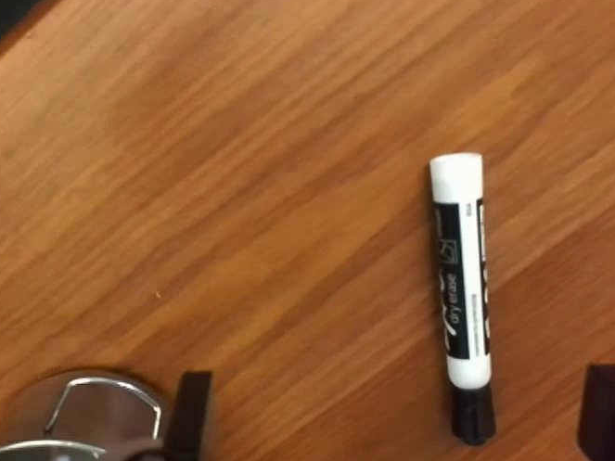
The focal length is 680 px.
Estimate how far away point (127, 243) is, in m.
0.271
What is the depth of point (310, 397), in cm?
29.6
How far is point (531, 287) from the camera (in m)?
0.283
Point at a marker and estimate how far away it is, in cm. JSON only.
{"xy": [457, 180], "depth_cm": 25.4}
